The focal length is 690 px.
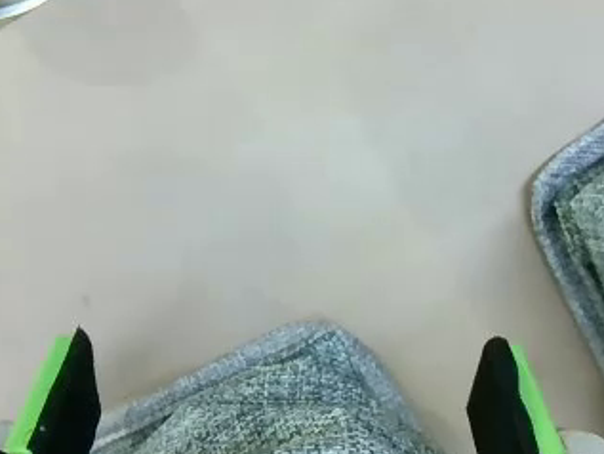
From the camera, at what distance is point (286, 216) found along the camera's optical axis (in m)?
0.245

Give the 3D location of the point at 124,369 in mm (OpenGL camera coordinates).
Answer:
(-65, -53, -247)

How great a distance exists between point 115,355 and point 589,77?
0.204 m

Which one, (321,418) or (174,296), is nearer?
(321,418)

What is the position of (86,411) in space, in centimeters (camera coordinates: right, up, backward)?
(-4.2, -3.7, -13.0)

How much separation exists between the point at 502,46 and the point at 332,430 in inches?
6.32

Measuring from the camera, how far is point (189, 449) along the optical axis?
0.168m

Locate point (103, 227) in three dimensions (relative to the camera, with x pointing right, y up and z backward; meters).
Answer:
(-0.073, -0.001, -0.249)

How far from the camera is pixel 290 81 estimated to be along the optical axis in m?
0.246

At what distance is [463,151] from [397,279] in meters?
0.051

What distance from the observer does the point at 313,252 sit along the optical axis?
24.4 centimetres

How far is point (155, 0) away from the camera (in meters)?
0.250

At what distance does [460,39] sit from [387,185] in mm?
61

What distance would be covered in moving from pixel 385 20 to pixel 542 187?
0.082m

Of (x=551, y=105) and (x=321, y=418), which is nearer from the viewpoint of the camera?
(x=321, y=418)

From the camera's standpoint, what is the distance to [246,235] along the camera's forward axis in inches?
9.65

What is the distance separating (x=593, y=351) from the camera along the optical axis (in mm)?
236

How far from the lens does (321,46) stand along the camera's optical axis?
24.6 centimetres

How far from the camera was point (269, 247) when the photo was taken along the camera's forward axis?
9.63 inches

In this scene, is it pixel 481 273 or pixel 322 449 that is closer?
pixel 322 449

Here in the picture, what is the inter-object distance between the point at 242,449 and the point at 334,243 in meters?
0.106
